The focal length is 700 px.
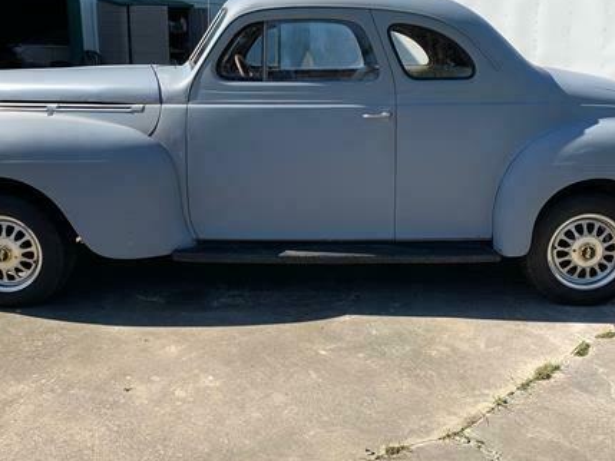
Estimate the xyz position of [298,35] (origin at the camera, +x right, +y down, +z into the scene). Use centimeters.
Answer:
(-5, -123, 439)

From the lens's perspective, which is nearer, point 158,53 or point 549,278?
point 549,278

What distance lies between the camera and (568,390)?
140 inches

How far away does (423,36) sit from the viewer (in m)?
4.41

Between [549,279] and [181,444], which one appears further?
[549,279]

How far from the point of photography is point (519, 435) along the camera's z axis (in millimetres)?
3154

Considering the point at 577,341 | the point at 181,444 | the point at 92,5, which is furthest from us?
the point at 92,5

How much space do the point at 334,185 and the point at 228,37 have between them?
1.14 m

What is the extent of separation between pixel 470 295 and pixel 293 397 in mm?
1775

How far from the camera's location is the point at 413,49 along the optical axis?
14.4ft

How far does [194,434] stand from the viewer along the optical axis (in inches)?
125

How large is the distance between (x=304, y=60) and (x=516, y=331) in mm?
2111

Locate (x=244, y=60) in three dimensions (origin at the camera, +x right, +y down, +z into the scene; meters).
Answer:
(-0.40, -1.07, 4.40)

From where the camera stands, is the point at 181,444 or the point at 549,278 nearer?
the point at 181,444

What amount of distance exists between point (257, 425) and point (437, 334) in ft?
4.57

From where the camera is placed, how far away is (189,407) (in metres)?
3.40

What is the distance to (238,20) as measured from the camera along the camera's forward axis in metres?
4.37

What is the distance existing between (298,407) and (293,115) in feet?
5.96

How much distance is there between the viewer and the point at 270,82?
4.38m

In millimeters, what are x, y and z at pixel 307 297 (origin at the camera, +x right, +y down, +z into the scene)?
(1, 445, 4750)

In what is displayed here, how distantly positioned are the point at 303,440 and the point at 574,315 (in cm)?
217

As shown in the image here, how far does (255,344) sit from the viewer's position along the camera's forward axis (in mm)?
4060

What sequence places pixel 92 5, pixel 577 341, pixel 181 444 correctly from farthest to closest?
pixel 92 5
pixel 577 341
pixel 181 444
